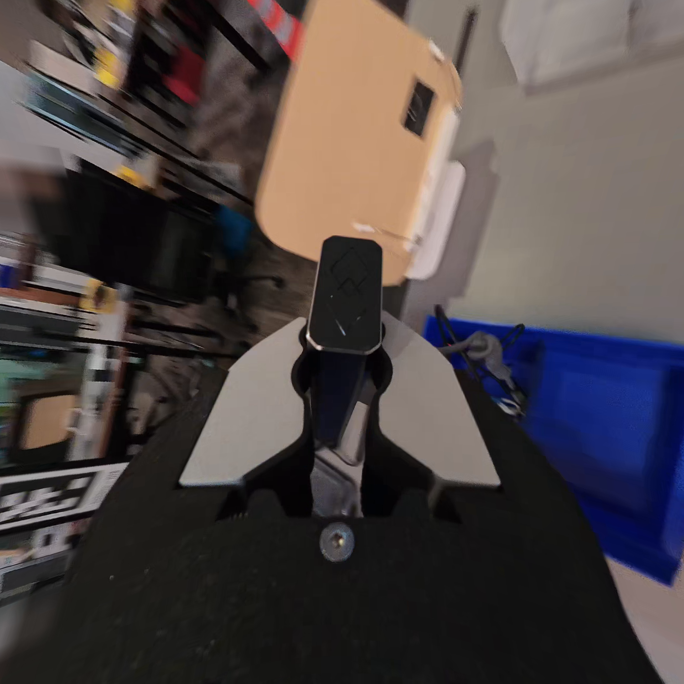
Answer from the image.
closest to lens, point (x=313, y=107) or point (x=81, y=509): point (x=313, y=107)
point (x=636, y=125)/point (x=93, y=427) closer to camera: point (x=636, y=125)
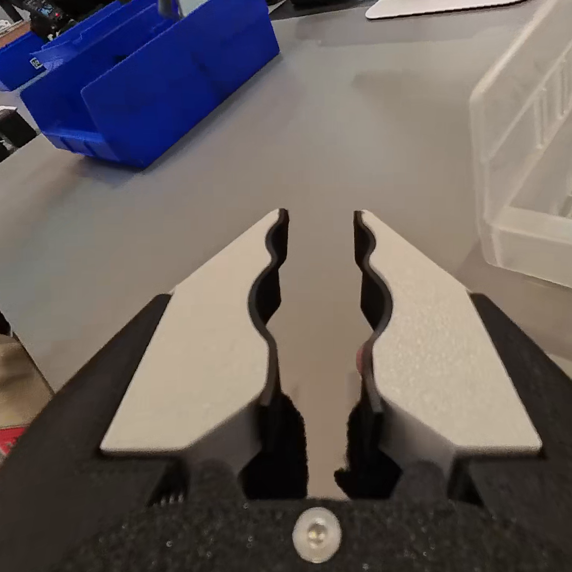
closest to lens, point (x=214, y=453) or point (x=48, y=345): point (x=214, y=453)
point (x=268, y=480)/point (x=166, y=280) closer to camera: point (x=268, y=480)
